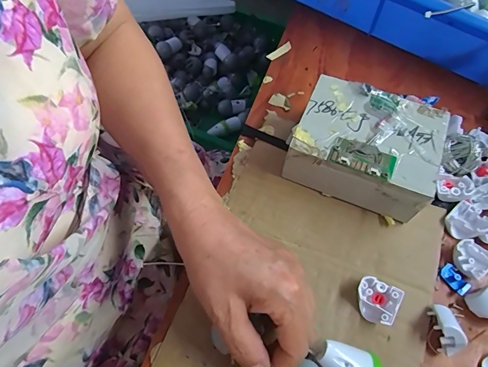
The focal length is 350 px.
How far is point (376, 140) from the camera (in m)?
0.30
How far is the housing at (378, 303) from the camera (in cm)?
28.9
